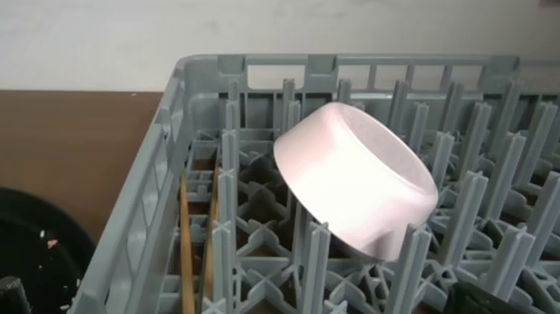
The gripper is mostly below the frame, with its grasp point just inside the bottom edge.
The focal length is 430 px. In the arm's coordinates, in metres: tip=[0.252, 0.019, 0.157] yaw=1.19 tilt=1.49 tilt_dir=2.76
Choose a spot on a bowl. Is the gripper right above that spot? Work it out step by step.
Bowl: pixel (356, 178)
Going straight down, the gripper lands: below the image
Offset right in the image ≈ 0.075 m
Offset up in the image ≈ 0.154 m
Image right, in the arm's axes = (cos(yaw), sin(yaw)) = (cos(1.19), sin(1.19)) = (0.372, 0.928)
Image up, in the arm's axes = (-sin(yaw), cos(yaw)) = (-0.928, 0.372)
Move = offset right · image right + offset up · image up = 0.075 · (0.372, 0.928) + 0.154 · (-0.928, 0.372) = (-0.115, 0.127) m
Target = tip + move = (0.252, 0.019) + (-0.115, 0.127) = (0.137, 0.146) m
Length of the move = √((-0.115)² + 0.127²) = 0.171 m
Lined up (within 0.02 m)? 0.171 ≥ 0.02, so no
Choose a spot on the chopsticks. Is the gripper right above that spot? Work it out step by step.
Chopsticks: pixel (183, 265)
Going straight down, the gripper lands: below the image
Offset right in the image ≈ -0.037 m
Offset up in the image ≈ 0.163 m
Image right, in the arm's axes = (cos(yaw), sin(yaw)) = (cos(1.19), sin(1.19)) = (0.372, 0.928)
Image up, in the arm's axes = (-sin(yaw), cos(yaw)) = (-0.928, 0.372)
Move = offset right · image right + offset up · image up = -0.037 · (0.372, 0.928) + 0.163 · (-0.928, 0.372) = (-0.165, 0.026) m
Target = tip + move = (0.252, 0.019) + (-0.165, 0.026) = (0.087, 0.045) m
Length of the move = √((-0.165)² + 0.026²) = 0.167 m
Lined up (within 0.02 m)? 0.167 ≥ 0.02, so no
